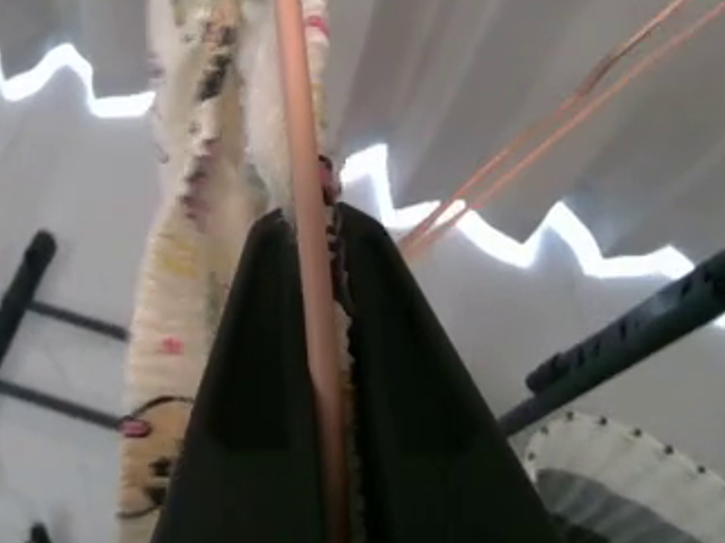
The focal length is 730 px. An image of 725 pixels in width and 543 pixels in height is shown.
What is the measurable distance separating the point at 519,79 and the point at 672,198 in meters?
0.351

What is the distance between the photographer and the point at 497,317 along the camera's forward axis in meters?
1.308

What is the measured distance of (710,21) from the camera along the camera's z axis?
0.908 m

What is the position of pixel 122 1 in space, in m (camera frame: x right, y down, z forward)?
(-0.381, -0.433, 1.092)

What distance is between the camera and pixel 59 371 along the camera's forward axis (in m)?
1.107

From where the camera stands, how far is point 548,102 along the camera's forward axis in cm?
106.6

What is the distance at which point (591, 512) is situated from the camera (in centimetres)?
102.9

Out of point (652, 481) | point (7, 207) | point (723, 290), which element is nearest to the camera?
point (723, 290)

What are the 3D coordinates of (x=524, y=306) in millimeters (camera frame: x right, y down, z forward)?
(276, 58, 1324)

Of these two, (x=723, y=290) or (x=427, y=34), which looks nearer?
(x=723, y=290)

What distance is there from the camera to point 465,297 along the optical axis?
1305mm

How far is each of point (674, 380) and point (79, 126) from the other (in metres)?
1.151

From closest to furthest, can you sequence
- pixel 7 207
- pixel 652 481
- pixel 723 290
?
pixel 723 290 < pixel 652 481 < pixel 7 207

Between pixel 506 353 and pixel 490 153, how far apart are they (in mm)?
347

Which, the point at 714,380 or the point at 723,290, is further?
the point at 714,380

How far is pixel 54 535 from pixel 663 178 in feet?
3.499

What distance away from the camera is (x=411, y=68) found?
1.093 metres

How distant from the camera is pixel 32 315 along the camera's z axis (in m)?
1.127

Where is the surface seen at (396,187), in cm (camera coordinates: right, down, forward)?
(5.5, -15.0, 128.6)

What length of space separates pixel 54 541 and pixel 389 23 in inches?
35.20

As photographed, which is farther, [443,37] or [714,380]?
[714,380]

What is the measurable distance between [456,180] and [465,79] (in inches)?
9.10

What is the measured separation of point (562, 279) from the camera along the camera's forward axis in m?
1.356
